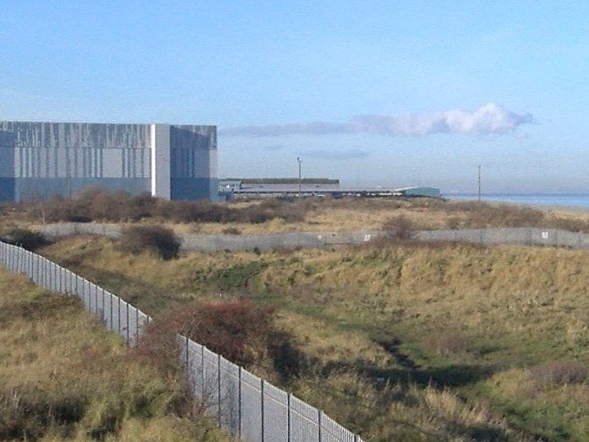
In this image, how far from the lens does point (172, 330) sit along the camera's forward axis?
17.1 meters

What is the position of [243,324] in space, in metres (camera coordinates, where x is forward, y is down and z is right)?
(18.66, 1.95, -0.96)

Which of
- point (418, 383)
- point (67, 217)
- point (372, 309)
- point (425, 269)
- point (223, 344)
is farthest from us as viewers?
point (67, 217)

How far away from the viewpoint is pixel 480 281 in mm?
44218

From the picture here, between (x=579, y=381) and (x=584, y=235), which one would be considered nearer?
(x=579, y=381)

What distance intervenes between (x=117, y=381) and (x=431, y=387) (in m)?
7.66

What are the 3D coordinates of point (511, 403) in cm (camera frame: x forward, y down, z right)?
(2125, 387, 460)

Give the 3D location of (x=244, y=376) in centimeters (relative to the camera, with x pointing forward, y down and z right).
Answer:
(1280, 200, -65)

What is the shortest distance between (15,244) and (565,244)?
93.9ft

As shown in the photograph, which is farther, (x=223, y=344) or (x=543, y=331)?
(x=543, y=331)

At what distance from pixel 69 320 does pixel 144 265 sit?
22349 millimetres

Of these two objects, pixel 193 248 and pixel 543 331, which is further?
pixel 193 248

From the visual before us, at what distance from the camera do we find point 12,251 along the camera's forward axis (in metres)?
41.7

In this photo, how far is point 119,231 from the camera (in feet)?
187

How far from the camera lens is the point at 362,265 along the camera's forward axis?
47646 millimetres

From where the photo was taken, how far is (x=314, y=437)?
1058 cm

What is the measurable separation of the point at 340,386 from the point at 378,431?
14.1 ft

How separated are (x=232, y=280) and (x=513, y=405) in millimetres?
25663

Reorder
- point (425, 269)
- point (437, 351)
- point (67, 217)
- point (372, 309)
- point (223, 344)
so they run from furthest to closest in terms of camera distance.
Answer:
point (67, 217) → point (425, 269) → point (372, 309) → point (437, 351) → point (223, 344)

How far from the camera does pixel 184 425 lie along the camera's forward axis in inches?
546

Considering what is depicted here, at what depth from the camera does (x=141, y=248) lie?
50636 millimetres

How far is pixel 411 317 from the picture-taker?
34.7 meters

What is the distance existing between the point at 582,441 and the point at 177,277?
1189 inches
